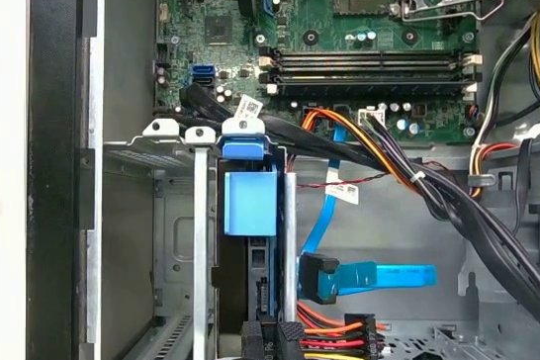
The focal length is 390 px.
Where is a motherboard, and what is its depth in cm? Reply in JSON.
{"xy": [299, 29], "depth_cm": 30.1}
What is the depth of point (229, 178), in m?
0.161
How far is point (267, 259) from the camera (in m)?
0.165
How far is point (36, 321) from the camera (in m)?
0.147
